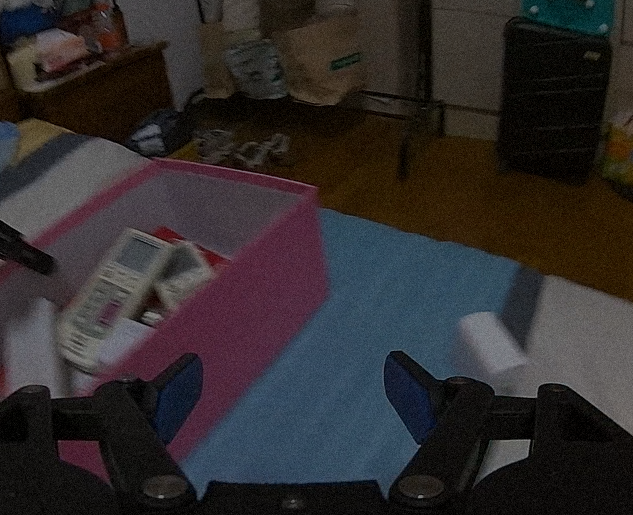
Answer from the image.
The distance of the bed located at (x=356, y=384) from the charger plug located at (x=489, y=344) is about 4.1 in.
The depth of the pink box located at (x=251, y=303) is 11.2 in.
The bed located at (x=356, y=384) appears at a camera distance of 12.2 in.
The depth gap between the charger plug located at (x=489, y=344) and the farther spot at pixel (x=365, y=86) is 57.5 in.
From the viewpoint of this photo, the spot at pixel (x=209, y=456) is 10.6 in away.
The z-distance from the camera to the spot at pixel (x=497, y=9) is 47.7 in.
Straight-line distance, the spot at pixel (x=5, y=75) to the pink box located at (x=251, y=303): 47.1 in.
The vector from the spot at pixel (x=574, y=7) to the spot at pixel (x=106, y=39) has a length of 54.4 in.
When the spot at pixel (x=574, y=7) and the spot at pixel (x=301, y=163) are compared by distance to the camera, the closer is the spot at pixel (x=574, y=7).
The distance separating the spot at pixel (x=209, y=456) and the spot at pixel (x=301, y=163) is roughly 52.1 in.
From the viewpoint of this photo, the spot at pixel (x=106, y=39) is 41.2 in away.
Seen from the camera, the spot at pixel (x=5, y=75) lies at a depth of 36.7 in.
